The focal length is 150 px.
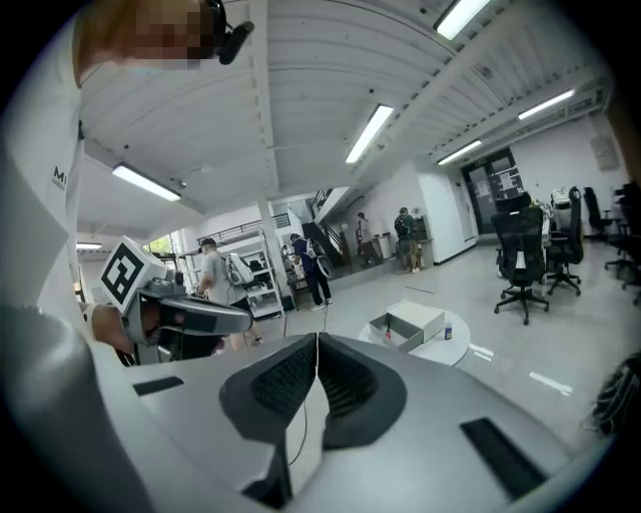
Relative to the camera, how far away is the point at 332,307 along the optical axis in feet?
8.855

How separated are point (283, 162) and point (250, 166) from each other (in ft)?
1.973

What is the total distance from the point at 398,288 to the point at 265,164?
3328mm

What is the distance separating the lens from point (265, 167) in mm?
2429

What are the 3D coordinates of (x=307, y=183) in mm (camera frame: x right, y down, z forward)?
(-275, -1786, 3375)

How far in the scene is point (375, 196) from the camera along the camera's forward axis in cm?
463.6

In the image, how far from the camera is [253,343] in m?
1.878

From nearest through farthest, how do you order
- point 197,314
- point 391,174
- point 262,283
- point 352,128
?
point 197,314, point 352,128, point 262,283, point 391,174

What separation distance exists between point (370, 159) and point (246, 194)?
9.159 feet

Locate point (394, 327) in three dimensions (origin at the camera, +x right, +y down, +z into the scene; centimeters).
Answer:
(35.9, 32.9, 65.0)

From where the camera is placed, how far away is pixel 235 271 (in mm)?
1551

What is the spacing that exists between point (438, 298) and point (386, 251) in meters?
2.742

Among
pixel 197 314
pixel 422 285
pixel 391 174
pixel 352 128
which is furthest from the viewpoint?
pixel 391 174

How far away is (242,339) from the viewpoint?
149.2 cm

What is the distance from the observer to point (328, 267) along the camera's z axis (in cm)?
267.9

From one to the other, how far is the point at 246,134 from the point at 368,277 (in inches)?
146.75

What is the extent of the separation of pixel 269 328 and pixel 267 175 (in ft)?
9.425

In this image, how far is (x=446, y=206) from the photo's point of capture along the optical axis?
10.385ft

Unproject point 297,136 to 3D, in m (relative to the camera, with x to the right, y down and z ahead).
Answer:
(-0.322, -1.823, 1.887)

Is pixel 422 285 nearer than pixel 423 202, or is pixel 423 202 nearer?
pixel 422 285

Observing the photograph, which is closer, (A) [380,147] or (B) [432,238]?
(A) [380,147]

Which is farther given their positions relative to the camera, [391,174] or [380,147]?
[391,174]

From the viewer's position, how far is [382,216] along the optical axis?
459.4 centimetres
